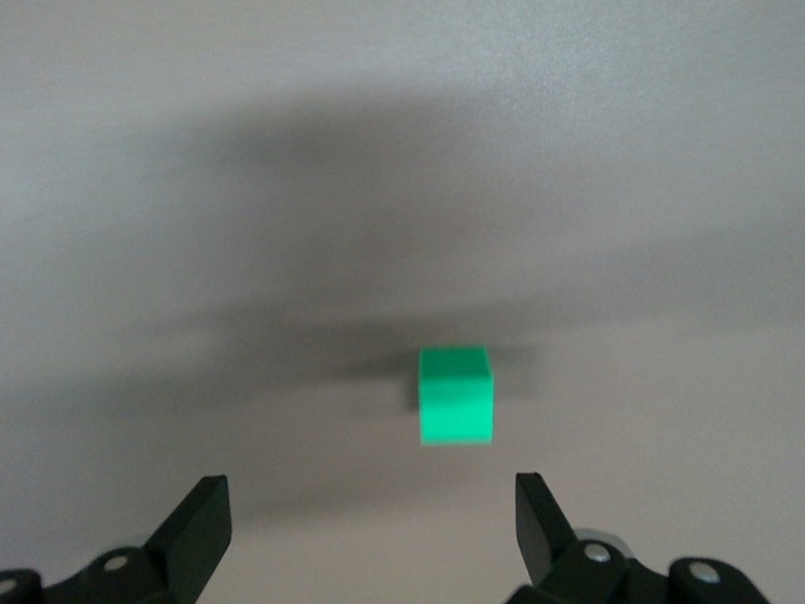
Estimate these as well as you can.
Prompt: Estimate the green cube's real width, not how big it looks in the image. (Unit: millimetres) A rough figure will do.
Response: 35

